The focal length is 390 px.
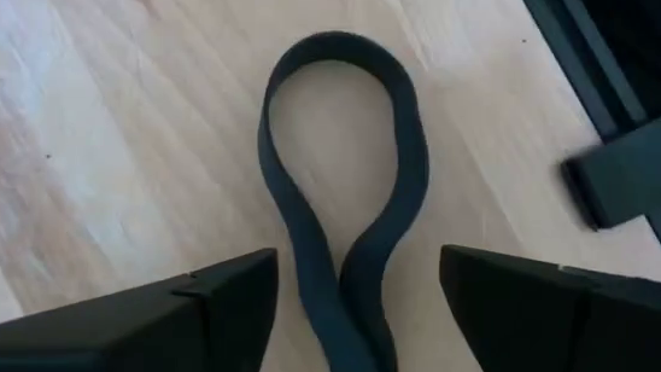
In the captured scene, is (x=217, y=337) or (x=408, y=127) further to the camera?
(x=408, y=127)

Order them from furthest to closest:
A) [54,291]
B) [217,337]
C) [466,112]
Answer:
1. [466,112]
2. [54,291]
3. [217,337]

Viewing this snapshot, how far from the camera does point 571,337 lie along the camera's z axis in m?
0.059

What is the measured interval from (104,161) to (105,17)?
0.045 metres

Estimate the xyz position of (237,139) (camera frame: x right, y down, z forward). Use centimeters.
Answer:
(-2.9, -1.4, 12.0)

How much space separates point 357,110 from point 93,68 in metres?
0.082

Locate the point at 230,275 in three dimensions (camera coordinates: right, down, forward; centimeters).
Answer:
(-2.0, 1.8, 7.9)

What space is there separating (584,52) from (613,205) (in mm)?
55

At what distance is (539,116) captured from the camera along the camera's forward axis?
5.27 inches

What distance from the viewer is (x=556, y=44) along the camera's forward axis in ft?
0.452

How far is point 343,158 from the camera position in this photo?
4.87 inches

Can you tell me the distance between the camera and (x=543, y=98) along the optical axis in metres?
0.135

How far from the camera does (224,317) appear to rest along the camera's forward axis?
6.9 centimetres

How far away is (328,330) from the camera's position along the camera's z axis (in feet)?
0.377

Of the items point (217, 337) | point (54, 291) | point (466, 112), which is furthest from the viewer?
point (466, 112)

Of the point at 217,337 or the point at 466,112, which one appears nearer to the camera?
the point at 217,337

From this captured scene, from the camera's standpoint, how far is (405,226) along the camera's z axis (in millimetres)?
119

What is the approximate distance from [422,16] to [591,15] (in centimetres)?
6.3

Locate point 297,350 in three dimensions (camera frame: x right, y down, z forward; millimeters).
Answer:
(-10, 49, 116)

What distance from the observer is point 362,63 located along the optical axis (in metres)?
0.127

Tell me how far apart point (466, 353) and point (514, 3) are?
119 millimetres

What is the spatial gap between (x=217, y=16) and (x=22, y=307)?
10.4cm
